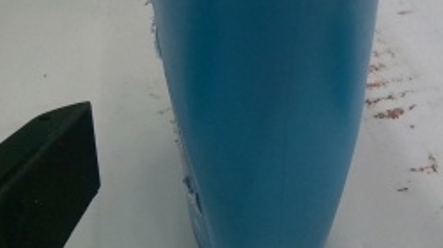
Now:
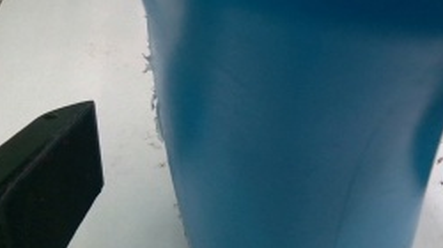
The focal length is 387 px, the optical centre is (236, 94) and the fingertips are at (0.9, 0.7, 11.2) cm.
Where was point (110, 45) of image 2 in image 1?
[111, 6]
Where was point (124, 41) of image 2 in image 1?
[124, 3]
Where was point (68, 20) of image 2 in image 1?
out of view
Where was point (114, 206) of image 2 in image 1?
[117, 146]
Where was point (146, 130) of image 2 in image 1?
[146, 82]
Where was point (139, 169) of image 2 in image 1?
[140, 116]
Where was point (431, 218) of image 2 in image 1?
[398, 155]
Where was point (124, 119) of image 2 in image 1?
[126, 73]
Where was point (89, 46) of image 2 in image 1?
[90, 9]
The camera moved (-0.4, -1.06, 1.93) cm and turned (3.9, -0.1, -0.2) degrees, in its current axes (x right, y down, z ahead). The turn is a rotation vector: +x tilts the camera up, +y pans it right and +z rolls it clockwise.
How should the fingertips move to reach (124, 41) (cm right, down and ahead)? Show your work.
In image 1: (124, 3)
Lens distortion: small
Corrected for the turn = (124, 3) rotated by (-3.9, 0.1, 0.2) degrees = (127, 30)
Shift in y = 30 − 41 = -11 px
Pixels from centre = 30 − 94 = -64 px
Depth = (focal length × move down − pixels from centre × move ahead) ÷ shift = (387 × (-1.06) − (-64) × 1.93) ÷ (-11) = (-410.22 − (-123.52)) ÷ (-11) = -286.7 ÷ (-11) = 26.1 cm
Right of the camera = (x − centre x) × depth ÷ focal length = (124 − 236) × 26.1 ÷ 387 = -7.6 cm
Down from the camera = (y − centre y) × depth ÷ focal length = (41 − 94) × 26.1 ÷ 387 = -3.6 cm
From the fingertips = (right, down, depth) − fingertips = (-7.6, -3.6, 26.1) − (0.9, 0.7, 11.2) = (-8.5, -4.3, 14.9) cm
Is that point where the fingertips would close? no
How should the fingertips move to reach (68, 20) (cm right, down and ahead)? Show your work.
In image 1: out of view, so can't triangulate
Depth ≈ 28.3 cm
Right of the camera = (x − centre x) × depth ÷ focal length = (68 − 236) × 28.3 ÷ 387 = -12.3 cm
Down from the camera = (y − centre y) × depth ÷ focal length = (20 − 94) × 28.3 ÷ 387 = -5.4 cm
From the fingertips = (right, down, depth) − fingertips = (-12.3, -5.4, 28.3) − (0.9, 0.7, 11.2) = (-13.2, -6.1, 17.1) cm
Is that point where the fingertips would close? no
